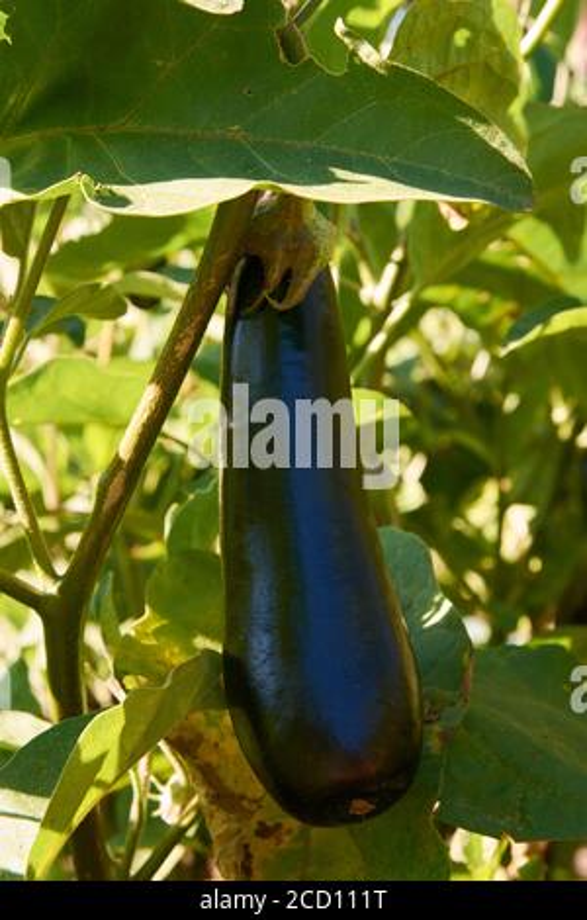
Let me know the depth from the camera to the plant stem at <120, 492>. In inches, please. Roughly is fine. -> About 37 inches
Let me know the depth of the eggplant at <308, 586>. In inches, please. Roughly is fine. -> About 36 inches
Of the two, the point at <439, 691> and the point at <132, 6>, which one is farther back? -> The point at <439, 691>
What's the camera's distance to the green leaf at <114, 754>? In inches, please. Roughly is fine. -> About 34 inches
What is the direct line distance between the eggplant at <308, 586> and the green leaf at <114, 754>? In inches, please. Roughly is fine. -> About 4 inches
